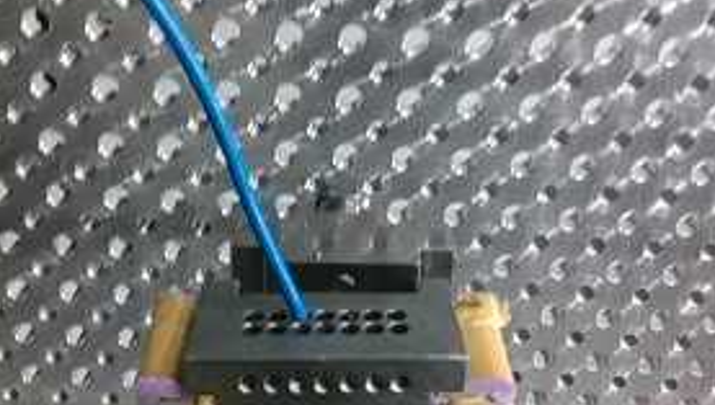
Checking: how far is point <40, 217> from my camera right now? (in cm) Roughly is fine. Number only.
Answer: 28
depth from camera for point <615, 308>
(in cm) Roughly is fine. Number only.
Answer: 29
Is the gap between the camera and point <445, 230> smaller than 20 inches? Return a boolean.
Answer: true
